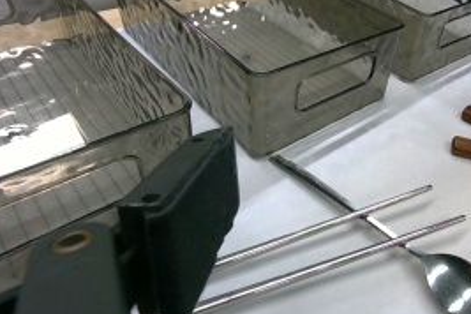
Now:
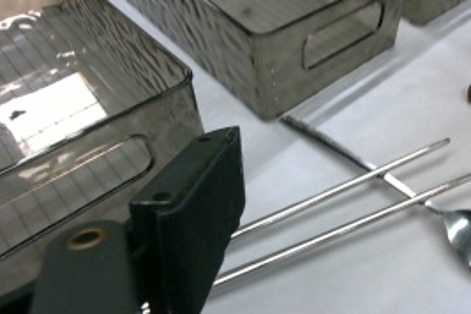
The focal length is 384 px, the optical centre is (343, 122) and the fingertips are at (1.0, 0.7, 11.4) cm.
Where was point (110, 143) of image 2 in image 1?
[102, 162]
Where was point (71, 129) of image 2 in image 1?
[62, 153]
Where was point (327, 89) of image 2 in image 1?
[317, 132]
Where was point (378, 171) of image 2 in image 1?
[361, 212]
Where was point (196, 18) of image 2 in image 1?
[199, 57]
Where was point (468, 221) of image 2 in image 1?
[447, 266]
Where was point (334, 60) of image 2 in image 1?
[325, 106]
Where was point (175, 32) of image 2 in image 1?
[177, 70]
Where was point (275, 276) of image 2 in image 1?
[251, 310]
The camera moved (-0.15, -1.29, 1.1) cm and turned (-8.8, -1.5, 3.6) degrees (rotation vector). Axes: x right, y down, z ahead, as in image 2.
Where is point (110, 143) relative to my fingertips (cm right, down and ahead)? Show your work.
Match in image 1: (102, 162)
Lens distortion: small
Corrected for the turn = (102, 162) rotated by (8.8, 1.5, -3.6) degrees = (118, 117)
Parallax in y = 117 - 143 = -26 px
Pixels from centre = 117 - 122 = -5 px
Depth = (focal length * move down - pixels from centre * move ahead) / parallax = (384 * (-1.29) - (-5) * 1.1) / (-26) = (-495.36 - (-5.5)) / (-26) = -489.86 / (-26) = 18.8 cm
Right of the camera = (x - centre x) * depth / focal length = (110 - 343) * 18.8 / 384 = -11.4 cm
Down from the camera = (y - centre y) * depth / focal length = (143 - 122) * 18.8 / 384 = 1.0 cm
From the fingertips = (right, down, depth) - fingertips = (-11.4, 1.0, 18.8) - (1.0, 0.7, 11.4) = (-12.4, 0.3, 7.4) cm
Between the fingers? no
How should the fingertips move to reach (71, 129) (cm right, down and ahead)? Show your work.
Match in image 1: (62, 153)
Lens distortion: small
Corrected for the turn = (62, 153) rotated by (8.8, 1.5, -3.6) degrees = (79, 111)
Parallax in y = 111 - 129 = -18 px
Pixels from centre = 111 - 122 = -11 px
Depth = (focal length * move down - pixels from centre * move ahead) / parallax = (384 * (-1.29) - (-11) * 1.1) / (-18) = (-495.36 - (-12.1)) / (-18) = -483.26 / (-18) = 26.8 cm
Right of the camera ≈ -19.2 cm
Down from the camera ≈ 0.5 cm
From the fingertips = (right, down, depth) - fingertips = (-19.2, 0.5, 26.8) - (1.0, 0.7, 11.4) = (-20.2, -0.2, 15.4) cm
Between the fingers? no
